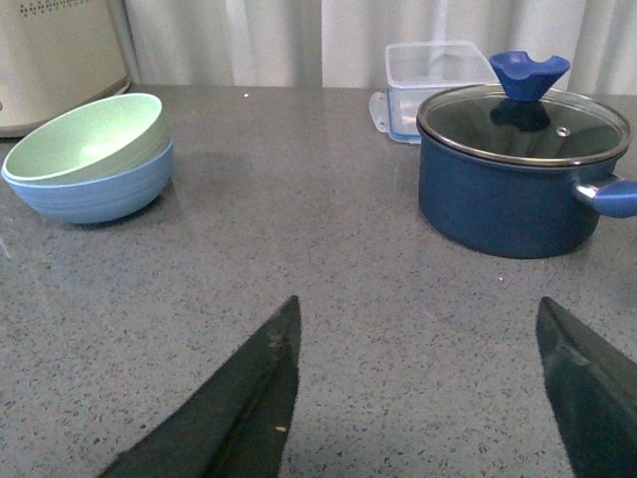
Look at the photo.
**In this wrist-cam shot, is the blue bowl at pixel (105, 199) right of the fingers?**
nope

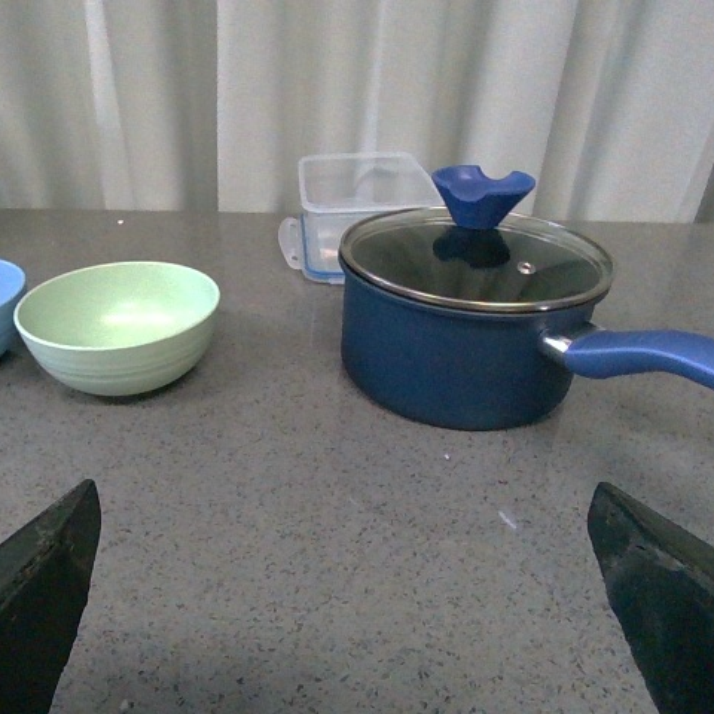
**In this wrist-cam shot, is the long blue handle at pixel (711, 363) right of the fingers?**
yep

